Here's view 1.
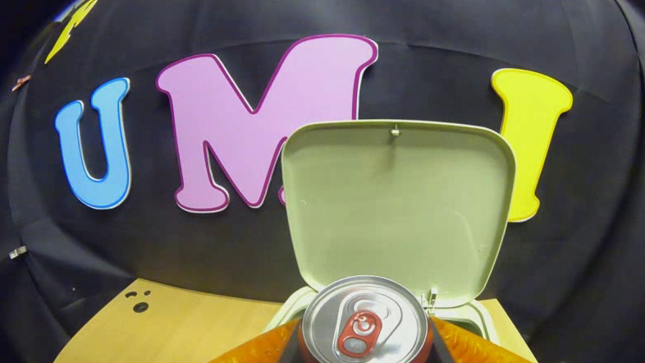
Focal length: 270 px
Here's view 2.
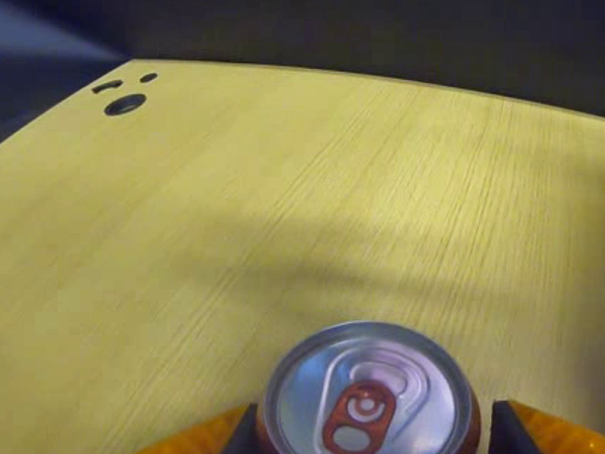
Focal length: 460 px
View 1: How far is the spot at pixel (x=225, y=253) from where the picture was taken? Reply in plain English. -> 0.497 m from the camera.
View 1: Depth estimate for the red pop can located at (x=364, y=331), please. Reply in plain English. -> Depth: 0.089 m.
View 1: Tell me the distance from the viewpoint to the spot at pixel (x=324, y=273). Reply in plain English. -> Looks like 0.241 m.
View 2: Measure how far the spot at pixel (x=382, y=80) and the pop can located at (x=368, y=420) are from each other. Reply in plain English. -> It comes to 0.439 m.
